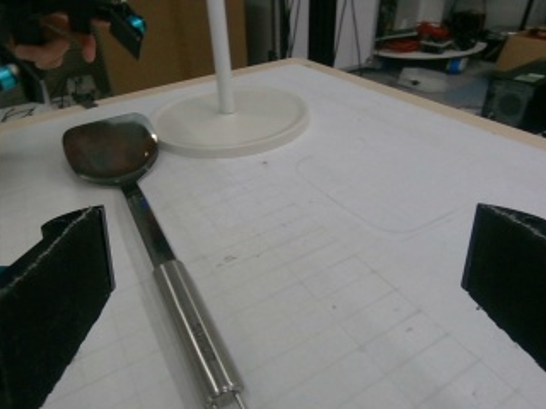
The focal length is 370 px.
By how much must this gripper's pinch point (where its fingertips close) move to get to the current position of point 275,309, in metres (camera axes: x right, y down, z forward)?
(0.000, 0.060, 0.124)

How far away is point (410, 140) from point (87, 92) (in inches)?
85.62

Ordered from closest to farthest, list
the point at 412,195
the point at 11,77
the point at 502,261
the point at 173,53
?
the point at 502,261 → the point at 11,77 → the point at 412,195 → the point at 173,53

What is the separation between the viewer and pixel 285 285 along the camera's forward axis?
0.831 feet

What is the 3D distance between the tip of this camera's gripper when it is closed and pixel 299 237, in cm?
18.2

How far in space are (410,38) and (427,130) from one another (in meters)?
2.69

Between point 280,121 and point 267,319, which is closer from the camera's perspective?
point 267,319

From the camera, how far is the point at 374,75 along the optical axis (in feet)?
9.00

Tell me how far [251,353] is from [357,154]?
0.26 meters

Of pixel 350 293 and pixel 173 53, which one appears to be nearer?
pixel 350 293

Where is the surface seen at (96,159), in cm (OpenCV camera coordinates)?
(-18.3, -4.7, 37.1)

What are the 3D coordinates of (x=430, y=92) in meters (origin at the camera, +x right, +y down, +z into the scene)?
(1.008, -0.718, 2.449)

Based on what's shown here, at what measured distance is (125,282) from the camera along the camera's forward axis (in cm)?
25.8

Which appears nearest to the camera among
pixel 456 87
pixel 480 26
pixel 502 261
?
pixel 502 261

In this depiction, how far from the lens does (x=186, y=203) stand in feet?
1.10

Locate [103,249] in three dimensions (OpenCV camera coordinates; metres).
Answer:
(-0.039, 0.010, 0.082)

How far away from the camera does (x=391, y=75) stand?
8.939 ft

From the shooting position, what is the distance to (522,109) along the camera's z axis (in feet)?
4.74

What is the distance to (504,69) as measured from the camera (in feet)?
7.74

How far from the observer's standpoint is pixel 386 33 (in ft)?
9.41

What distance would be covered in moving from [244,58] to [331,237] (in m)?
1.94

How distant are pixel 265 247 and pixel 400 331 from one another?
11.0cm

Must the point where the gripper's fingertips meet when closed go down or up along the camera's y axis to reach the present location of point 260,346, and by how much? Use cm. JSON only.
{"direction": "down", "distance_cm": 7.6}

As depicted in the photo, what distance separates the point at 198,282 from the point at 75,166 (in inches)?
8.18

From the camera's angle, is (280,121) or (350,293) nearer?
(350,293)

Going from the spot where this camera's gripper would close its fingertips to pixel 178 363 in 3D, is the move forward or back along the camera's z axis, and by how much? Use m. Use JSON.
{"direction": "forward", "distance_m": 0.094}

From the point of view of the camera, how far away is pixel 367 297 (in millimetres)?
244
